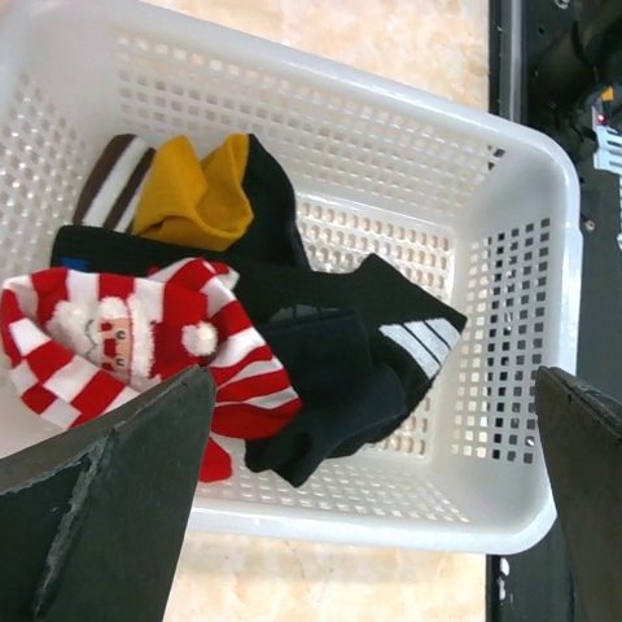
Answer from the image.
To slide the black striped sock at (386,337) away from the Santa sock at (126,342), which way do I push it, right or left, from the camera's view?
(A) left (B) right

B

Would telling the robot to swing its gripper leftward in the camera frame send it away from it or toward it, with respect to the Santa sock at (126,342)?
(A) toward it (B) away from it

A

